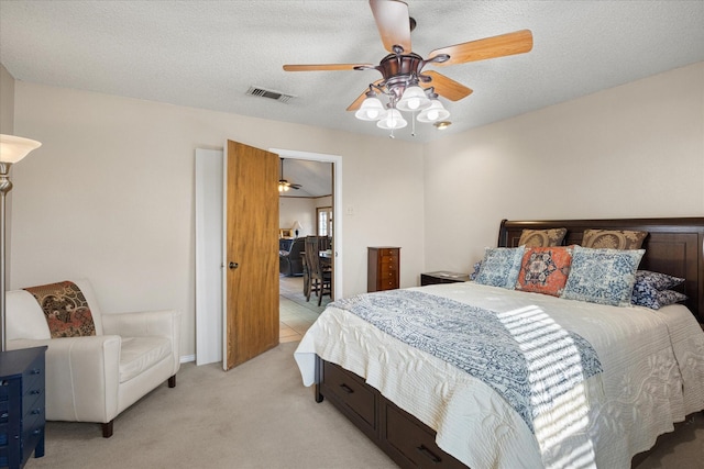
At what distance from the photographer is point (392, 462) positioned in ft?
6.28

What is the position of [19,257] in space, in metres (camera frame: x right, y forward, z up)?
(-2.75, 2.84, -0.19)

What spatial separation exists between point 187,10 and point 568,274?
3.14m

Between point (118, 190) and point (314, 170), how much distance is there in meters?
6.15

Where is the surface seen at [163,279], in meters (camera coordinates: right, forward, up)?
(-1.85, 3.36, -0.44)

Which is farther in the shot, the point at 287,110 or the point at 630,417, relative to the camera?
the point at 287,110

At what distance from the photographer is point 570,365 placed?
59.1 inches

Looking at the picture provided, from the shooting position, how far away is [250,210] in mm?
3490

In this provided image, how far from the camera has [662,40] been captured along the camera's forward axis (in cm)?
224

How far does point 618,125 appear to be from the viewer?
9.70 ft

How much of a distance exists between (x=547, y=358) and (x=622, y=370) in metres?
0.58

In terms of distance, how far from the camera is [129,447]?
6.76 ft

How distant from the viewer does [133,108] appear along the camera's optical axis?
3.23 m

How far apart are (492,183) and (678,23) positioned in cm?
214

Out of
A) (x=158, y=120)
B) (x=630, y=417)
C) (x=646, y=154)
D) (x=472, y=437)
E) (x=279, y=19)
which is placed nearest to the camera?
(x=472, y=437)

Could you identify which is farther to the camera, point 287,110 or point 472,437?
point 287,110

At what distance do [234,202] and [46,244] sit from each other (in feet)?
5.16

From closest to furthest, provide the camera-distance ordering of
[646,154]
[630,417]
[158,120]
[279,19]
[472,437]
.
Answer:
[472,437] → [630,417] → [279,19] → [646,154] → [158,120]

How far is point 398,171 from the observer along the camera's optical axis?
16.0 ft

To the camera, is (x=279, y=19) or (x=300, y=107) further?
(x=300, y=107)

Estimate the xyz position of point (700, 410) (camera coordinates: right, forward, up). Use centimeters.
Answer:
(223, 219, -113)

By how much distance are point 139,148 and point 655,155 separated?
4488 millimetres

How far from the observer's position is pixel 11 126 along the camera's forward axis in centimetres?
281
